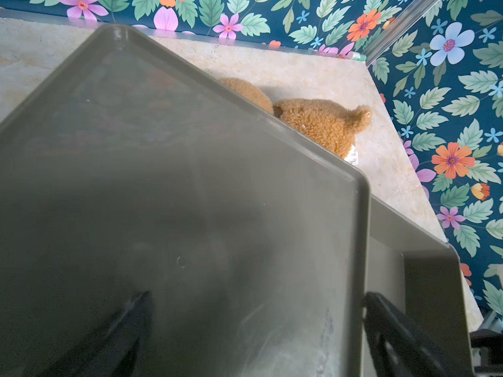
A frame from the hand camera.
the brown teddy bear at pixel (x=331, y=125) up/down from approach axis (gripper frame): up by 11 mm
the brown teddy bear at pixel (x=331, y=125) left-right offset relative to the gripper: right by 93 mm
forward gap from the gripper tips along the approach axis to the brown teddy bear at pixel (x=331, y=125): 238 mm
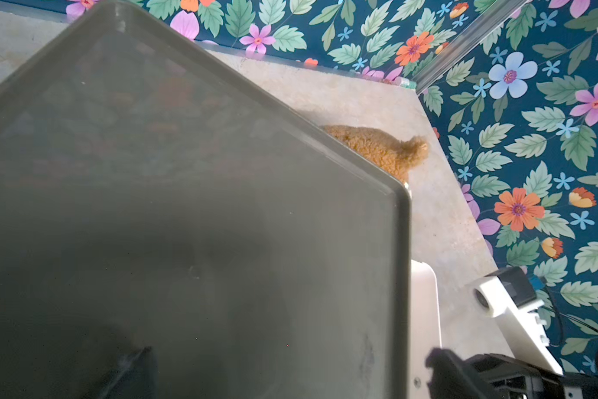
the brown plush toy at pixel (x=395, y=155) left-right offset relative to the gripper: right by 113 mm
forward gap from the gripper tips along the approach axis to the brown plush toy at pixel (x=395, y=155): 258 mm
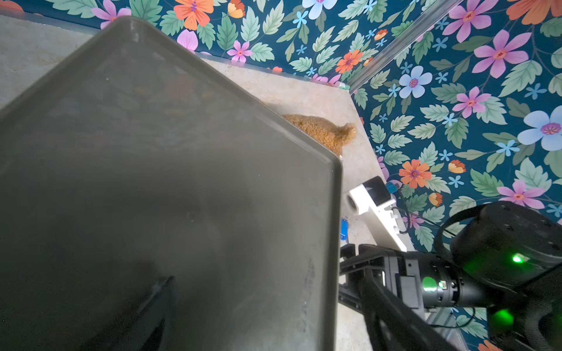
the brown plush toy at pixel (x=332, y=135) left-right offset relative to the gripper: right by 102 mm
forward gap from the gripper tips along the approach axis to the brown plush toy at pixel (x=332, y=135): 260 mm
